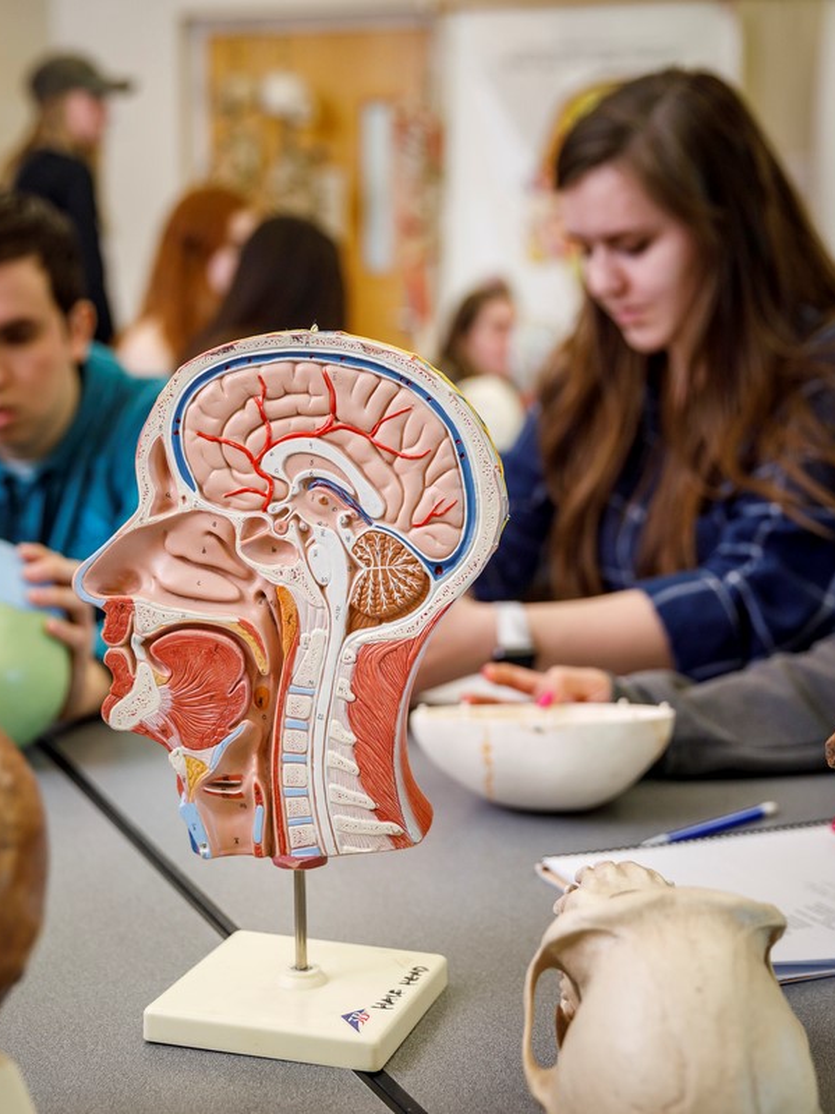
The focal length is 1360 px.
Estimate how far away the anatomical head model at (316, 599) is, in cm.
78.4
